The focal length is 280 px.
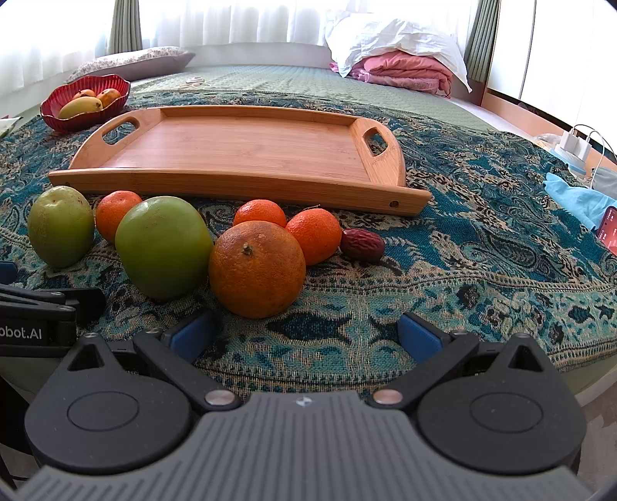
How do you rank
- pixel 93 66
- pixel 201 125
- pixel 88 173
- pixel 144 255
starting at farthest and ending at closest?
pixel 93 66
pixel 201 125
pixel 88 173
pixel 144 255

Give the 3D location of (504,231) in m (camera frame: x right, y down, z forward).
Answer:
(0.204, -0.015, 0.242)

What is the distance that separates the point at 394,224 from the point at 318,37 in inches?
64.69

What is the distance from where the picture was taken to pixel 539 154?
0.542m

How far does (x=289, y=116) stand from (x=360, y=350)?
382 millimetres

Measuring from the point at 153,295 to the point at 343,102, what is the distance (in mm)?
624

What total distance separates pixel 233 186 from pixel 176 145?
0.493 feet

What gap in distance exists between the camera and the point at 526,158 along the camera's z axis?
1.736 ft

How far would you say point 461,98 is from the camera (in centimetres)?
136.4

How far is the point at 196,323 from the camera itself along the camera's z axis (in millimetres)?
114

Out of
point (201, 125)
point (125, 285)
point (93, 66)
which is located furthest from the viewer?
point (93, 66)

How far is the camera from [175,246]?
0.435ft

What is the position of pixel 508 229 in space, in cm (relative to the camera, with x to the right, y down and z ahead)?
(21.4, -1.7, 24.7)

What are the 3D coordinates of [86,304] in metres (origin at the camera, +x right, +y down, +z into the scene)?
(-0.120, 0.032, 0.122)

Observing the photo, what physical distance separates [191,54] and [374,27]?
921 mm

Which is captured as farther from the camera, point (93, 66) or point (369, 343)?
point (93, 66)

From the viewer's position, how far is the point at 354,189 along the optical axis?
0.741ft

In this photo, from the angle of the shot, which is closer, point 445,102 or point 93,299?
point 93,299

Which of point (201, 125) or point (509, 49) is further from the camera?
point (509, 49)

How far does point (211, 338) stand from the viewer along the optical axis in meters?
0.130

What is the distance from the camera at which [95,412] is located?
1.63 inches

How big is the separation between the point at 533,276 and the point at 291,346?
0.212m

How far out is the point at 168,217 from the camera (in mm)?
135
